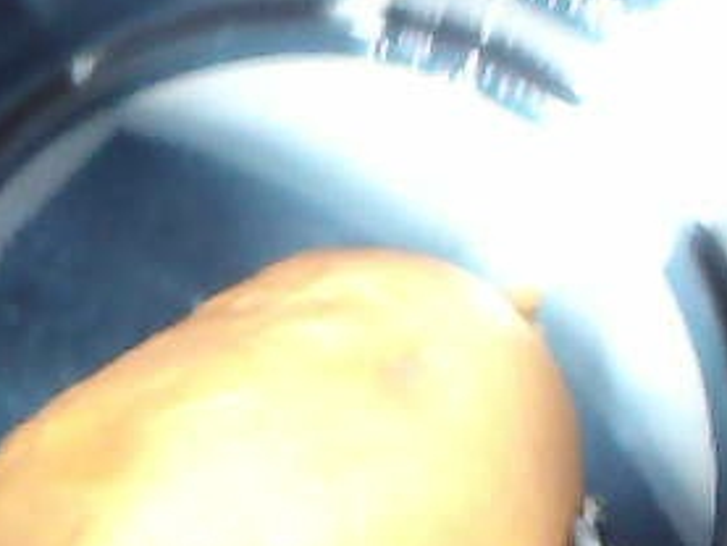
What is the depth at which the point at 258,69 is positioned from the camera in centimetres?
18.2

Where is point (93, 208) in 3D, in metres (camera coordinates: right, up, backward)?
(-0.042, 0.010, -0.179)

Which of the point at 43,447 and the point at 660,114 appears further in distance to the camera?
the point at 660,114

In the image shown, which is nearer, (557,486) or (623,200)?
(557,486)

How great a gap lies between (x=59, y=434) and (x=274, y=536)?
2.5 cm

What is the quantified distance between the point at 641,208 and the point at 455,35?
0.037 metres

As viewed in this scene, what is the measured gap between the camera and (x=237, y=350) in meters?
0.117

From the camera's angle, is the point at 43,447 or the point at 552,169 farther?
the point at 552,169

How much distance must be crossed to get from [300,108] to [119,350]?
0.046 metres

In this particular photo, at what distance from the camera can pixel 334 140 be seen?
183 mm

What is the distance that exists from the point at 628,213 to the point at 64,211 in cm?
8.4

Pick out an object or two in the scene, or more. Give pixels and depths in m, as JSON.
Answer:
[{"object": "orange-tan potato", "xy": [253, 507], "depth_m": 0.104}]

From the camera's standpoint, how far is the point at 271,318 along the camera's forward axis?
0.403ft

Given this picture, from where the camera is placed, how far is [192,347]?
0.120 metres

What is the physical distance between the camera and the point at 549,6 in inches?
6.68

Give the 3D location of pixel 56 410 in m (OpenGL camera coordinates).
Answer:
(-0.031, -0.014, -0.117)

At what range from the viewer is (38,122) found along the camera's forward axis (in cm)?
17.8

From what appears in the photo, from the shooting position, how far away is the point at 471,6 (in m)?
0.175
